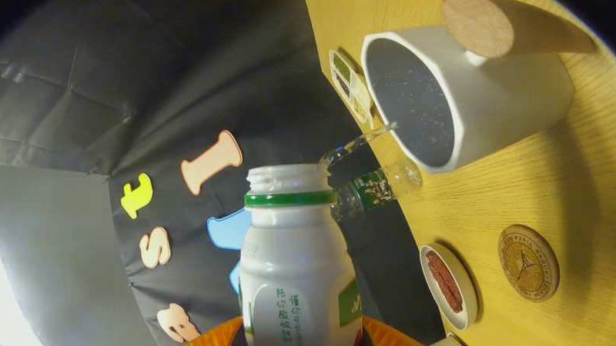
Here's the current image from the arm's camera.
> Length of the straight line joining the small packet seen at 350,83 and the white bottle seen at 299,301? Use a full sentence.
The segment joining the small packet seen at 350,83 and the white bottle seen at 299,301 has a length of 0.457 meters.
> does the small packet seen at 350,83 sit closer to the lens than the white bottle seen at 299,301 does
no
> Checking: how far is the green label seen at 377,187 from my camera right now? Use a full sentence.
In this image, the depth of the green label seen at 377,187 is roughly 0.354 meters.
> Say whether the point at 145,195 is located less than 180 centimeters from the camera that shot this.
yes
